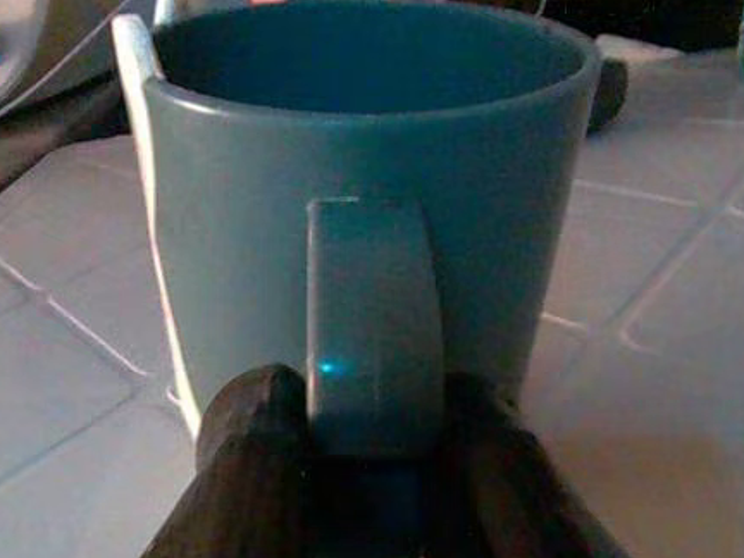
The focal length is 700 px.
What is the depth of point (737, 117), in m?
0.35
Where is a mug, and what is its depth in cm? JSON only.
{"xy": [355, 161], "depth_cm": 8.9}
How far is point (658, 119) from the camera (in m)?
0.37
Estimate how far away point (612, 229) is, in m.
0.27
